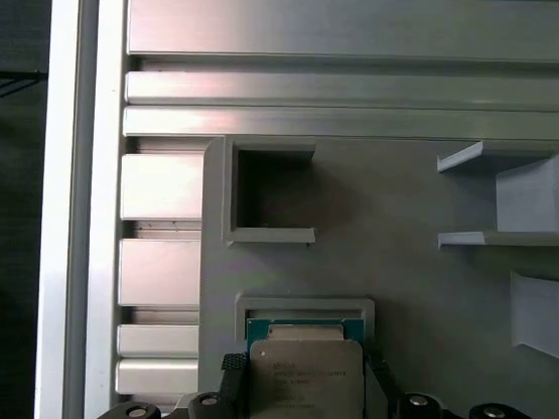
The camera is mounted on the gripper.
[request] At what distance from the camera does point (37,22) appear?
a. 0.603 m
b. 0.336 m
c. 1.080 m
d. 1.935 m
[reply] c
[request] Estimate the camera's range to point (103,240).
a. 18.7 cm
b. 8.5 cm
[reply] a
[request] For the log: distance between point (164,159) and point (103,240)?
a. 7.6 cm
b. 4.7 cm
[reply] b
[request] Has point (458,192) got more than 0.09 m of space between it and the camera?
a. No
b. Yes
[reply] b
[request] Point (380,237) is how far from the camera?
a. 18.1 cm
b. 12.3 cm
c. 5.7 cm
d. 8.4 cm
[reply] a
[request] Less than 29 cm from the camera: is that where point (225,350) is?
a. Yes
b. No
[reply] a
